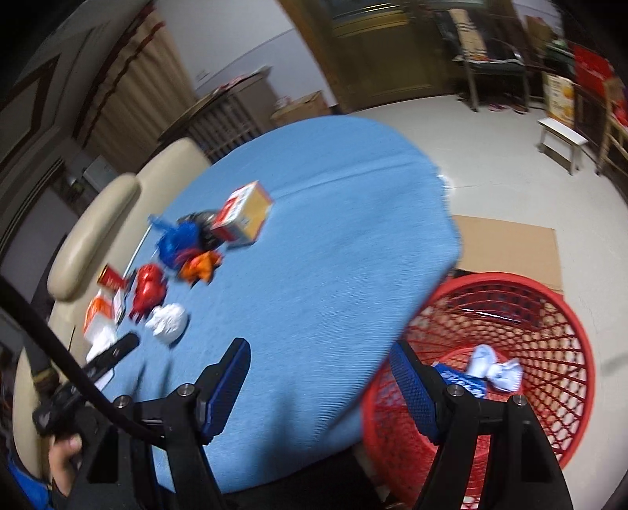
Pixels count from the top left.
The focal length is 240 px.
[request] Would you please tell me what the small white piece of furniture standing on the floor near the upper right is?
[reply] It looks like a small stool.
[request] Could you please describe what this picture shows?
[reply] A gripper is held over a table covered with a blue cloth, with crumpled bags and small packages on it and a red plastic basket beside it.
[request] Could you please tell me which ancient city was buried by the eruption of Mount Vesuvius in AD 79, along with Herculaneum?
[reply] Pompeii was buried by that eruption.
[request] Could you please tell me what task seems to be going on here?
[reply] Clearing items into a basket.
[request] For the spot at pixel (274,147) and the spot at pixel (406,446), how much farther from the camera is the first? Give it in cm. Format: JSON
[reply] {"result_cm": 33.5}
